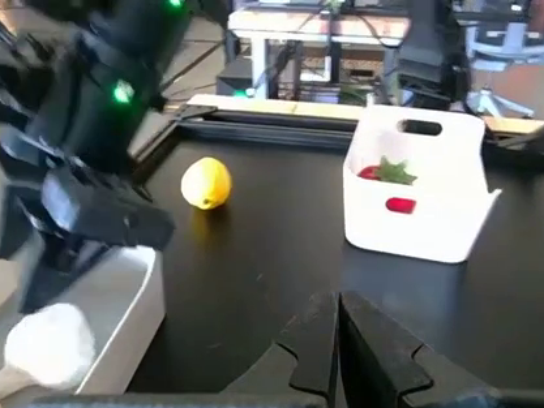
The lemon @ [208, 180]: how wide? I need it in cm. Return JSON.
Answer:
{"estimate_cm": 5.2}
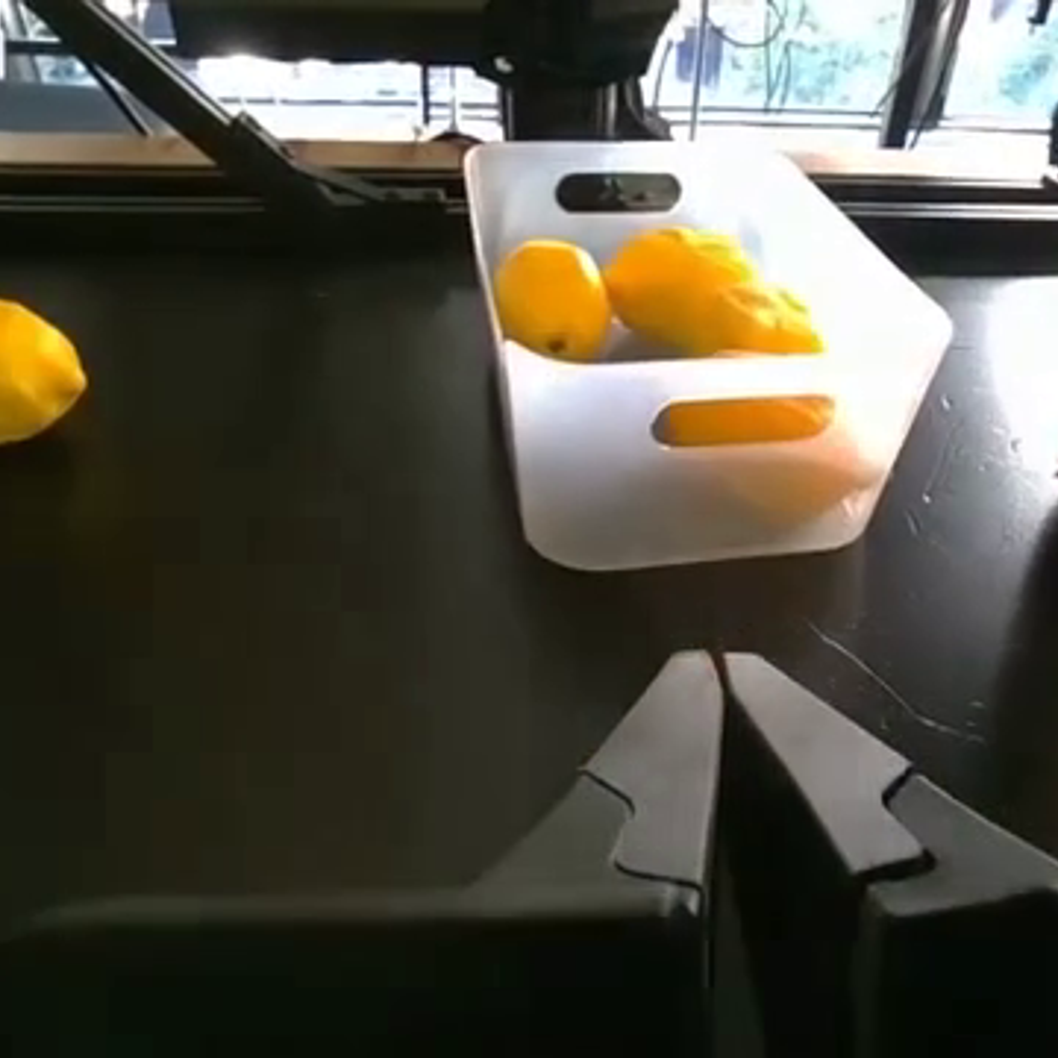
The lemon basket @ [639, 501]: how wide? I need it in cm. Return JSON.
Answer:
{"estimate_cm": 14.2}
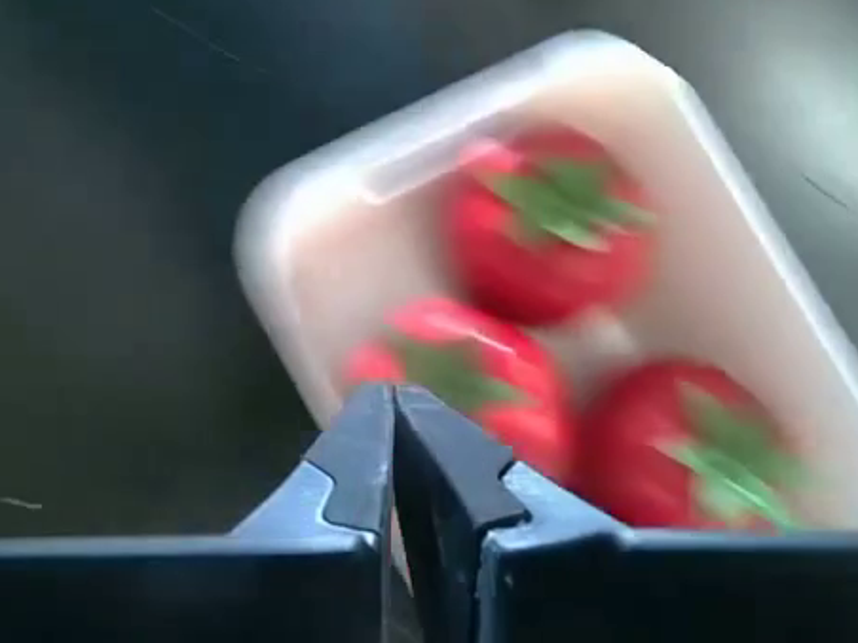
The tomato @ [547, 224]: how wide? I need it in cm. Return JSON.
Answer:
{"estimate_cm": 6.2}
